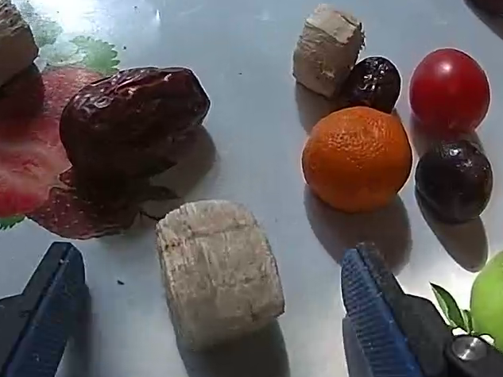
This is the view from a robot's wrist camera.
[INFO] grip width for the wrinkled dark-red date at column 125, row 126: 3.0 centimetres
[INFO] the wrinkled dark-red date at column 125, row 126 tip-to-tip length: 4.2 centimetres
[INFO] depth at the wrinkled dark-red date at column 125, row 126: 12.3 centimetres
